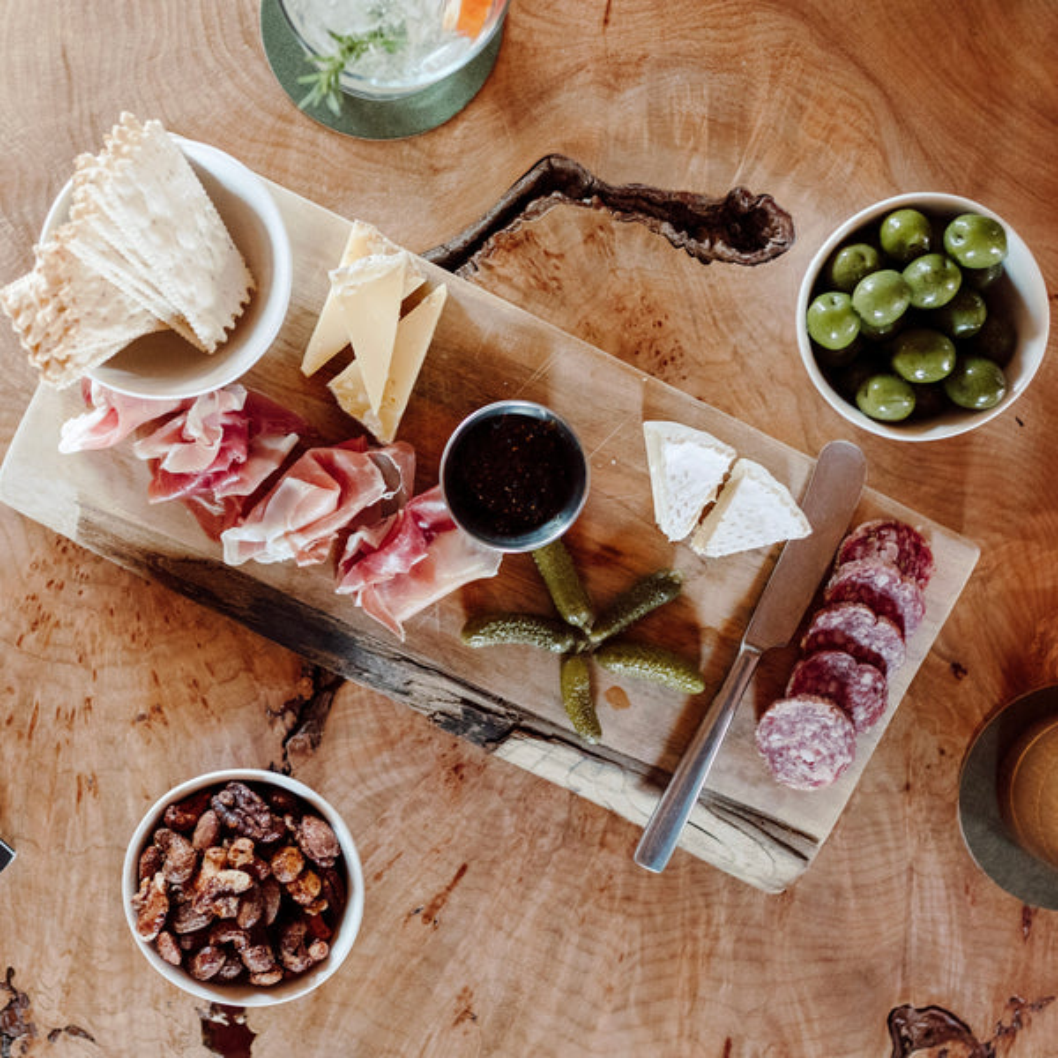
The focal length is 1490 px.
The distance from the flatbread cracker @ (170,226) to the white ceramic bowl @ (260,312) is 5.9 centimetres.
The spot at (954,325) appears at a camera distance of 69.6 centimetres.
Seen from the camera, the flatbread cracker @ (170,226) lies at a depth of 63.7 centimetres.
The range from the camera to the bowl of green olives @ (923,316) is 70.3 centimetres.
